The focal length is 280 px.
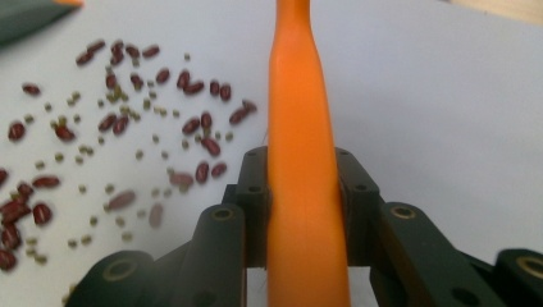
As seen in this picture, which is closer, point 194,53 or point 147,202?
point 147,202

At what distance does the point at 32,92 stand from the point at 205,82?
5.45 inches

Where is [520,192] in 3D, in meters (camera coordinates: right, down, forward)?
(0.147, 0.023, 0.162)

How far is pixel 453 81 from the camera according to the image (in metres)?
0.205

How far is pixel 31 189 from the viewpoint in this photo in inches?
7.04

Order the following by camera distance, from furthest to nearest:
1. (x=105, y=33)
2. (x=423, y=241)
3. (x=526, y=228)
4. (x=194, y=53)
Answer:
1. (x=105, y=33)
2. (x=194, y=53)
3. (x=526, y=228)
4. (x=423, y=241)

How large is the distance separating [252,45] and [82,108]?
0.469 ft

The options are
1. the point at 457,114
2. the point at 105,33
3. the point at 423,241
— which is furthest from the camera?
the point at 105,33

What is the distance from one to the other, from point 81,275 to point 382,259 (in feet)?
0.534

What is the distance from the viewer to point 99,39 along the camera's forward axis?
0.825ft

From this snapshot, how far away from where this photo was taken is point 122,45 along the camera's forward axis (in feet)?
0.800

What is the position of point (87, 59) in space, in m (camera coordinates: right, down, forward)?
(-0.157, -0.080, 0.237)

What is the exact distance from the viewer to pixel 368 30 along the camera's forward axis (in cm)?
23.6

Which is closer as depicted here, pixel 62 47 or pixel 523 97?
pixel 523 97

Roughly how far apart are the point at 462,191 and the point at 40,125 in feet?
0.961

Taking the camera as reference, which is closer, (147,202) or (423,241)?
(423,241)

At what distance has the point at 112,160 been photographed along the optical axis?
18.8 cm

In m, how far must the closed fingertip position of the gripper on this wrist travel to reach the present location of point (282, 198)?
0.035

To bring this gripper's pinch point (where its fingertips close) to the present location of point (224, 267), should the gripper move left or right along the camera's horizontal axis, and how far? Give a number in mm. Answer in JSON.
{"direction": "left", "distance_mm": 18}

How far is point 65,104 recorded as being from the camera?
0.216 m

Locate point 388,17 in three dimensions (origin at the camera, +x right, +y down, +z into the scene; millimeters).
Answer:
(103, -119, 243)

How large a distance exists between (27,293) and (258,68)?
20.1cm

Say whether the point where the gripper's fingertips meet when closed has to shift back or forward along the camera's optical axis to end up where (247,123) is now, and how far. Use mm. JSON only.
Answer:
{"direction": "forward", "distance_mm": 84}

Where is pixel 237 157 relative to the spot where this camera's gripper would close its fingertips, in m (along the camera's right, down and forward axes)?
(-0.031, -0.003, 0.071)

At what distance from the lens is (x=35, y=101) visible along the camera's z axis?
219mm

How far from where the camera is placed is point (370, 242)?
75mm

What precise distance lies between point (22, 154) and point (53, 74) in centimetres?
7.7
